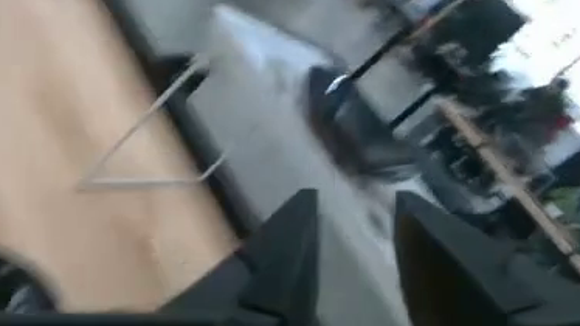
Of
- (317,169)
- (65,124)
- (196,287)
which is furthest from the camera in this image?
(65,124)

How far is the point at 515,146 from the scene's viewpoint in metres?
3.317

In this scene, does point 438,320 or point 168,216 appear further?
point 168,216

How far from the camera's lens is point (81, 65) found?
43.4cm

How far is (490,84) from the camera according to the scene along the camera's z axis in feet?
10.867

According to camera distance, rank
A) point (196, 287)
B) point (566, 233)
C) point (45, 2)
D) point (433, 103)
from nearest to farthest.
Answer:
point (196, 287) → point (45, 2) → point (566, 233) → point (433, 103)

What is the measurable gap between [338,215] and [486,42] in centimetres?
316.8

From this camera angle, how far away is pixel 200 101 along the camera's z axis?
1.666ft

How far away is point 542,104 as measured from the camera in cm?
335.1

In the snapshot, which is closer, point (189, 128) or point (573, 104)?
point (189, 128)

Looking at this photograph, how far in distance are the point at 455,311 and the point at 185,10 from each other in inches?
123.94

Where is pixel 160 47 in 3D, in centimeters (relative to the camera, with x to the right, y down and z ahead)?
(-13.1, -11.8, 51.0)

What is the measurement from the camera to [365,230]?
235 millimetres

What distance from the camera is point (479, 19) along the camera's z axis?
3.052 m

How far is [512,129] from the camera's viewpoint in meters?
3.330

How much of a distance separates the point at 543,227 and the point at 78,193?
9.833 ft

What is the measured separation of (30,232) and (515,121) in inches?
137.82

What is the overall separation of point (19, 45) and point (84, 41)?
0.075 metres

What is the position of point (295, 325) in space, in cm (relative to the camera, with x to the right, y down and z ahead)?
(0.1, 2.2, 7.0)

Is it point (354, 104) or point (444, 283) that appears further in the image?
point (354, 104)

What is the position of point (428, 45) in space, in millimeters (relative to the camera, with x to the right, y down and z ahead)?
(905, -762, 3207)

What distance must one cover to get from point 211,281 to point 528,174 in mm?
3557

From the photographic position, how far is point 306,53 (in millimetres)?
376
